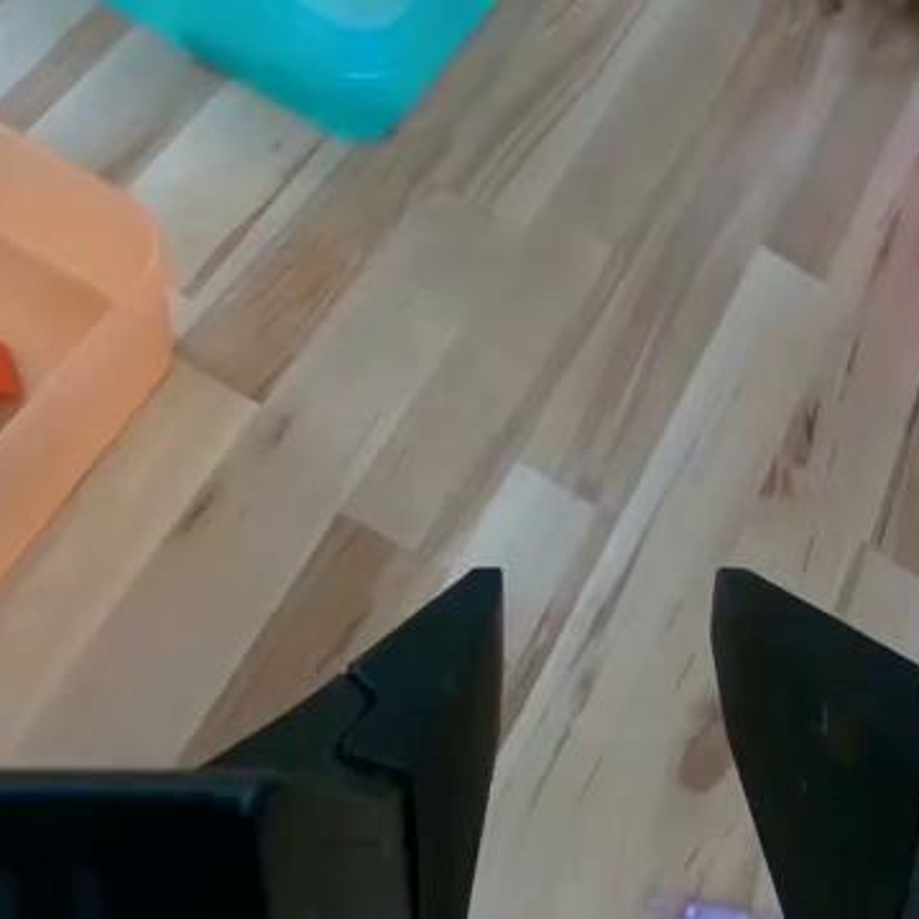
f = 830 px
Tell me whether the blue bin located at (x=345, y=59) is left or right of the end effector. left
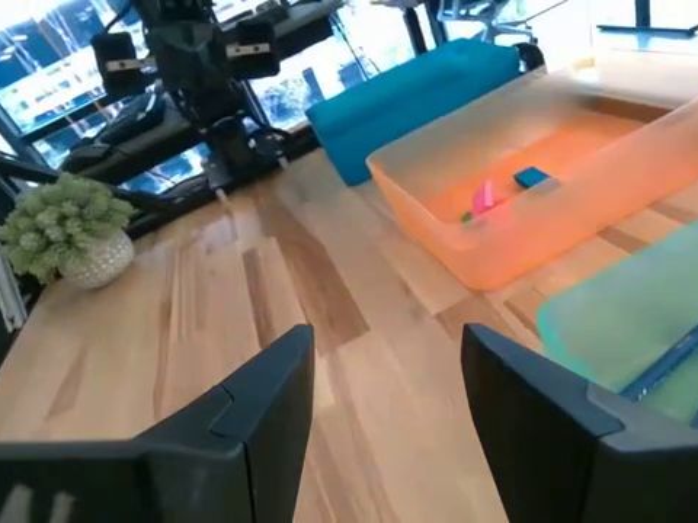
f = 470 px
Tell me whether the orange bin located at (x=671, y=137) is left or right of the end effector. right
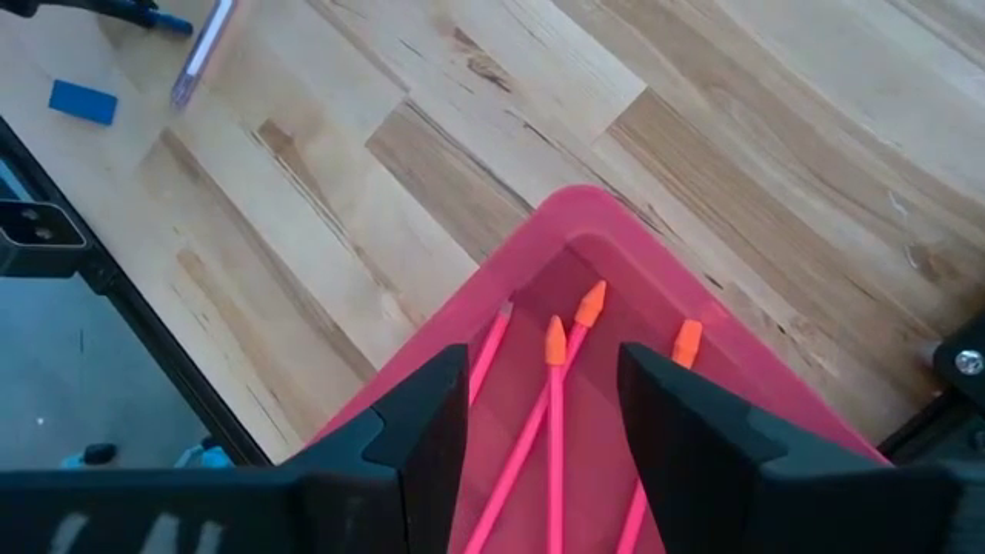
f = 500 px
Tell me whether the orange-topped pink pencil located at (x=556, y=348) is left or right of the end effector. right
